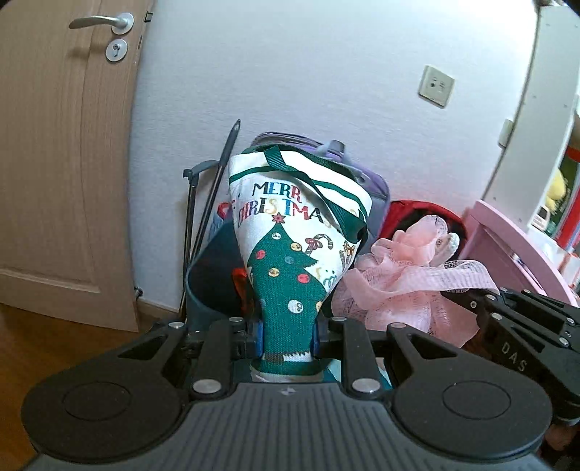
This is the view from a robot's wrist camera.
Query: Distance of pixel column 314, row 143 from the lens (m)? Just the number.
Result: 0.591
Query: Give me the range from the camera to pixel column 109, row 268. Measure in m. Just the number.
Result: 0.696
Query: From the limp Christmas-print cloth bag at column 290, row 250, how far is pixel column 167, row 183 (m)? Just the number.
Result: 0.645
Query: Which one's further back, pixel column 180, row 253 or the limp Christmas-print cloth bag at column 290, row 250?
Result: pixel column 180, row 253
